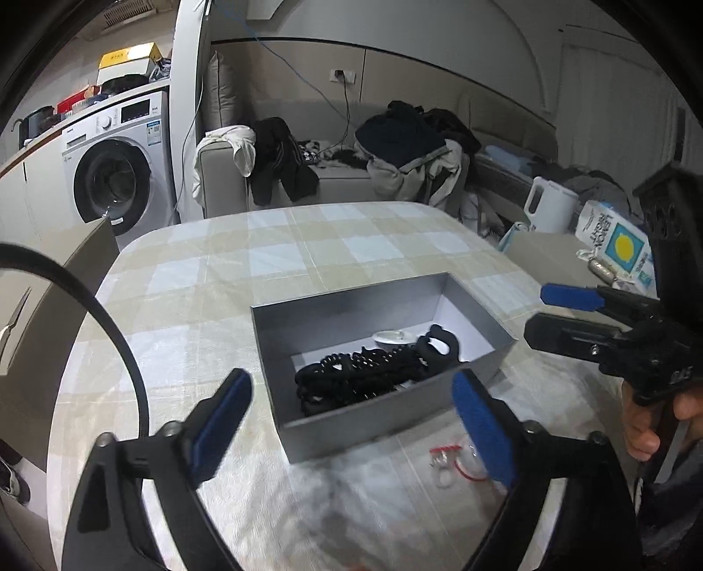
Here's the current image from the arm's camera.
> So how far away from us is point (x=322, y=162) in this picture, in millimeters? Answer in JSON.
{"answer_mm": 1220}
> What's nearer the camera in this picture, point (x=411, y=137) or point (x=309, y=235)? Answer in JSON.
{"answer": "point (x=309, y=235)"}
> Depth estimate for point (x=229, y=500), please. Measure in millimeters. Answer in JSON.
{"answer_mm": 131}
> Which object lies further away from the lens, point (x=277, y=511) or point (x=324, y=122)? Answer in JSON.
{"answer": "point (x=324, y=122)"}
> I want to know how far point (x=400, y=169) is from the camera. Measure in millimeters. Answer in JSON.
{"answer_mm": 1149}
